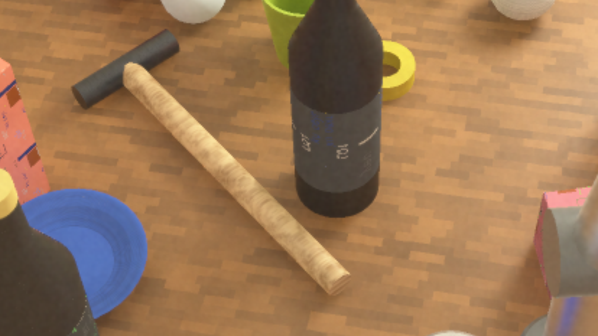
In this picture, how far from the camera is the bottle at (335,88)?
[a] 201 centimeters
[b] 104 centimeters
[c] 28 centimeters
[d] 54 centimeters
b
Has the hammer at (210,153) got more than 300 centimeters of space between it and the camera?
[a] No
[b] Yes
a
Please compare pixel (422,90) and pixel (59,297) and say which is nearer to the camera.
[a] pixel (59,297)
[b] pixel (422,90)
a
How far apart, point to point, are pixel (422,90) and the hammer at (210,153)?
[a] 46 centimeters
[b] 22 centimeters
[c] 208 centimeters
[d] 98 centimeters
b
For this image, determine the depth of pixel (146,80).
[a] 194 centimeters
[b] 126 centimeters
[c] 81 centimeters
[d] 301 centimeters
b
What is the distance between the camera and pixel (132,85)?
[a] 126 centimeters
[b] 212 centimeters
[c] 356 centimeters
a
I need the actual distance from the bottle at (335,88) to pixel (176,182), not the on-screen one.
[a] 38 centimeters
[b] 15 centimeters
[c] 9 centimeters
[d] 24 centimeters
d
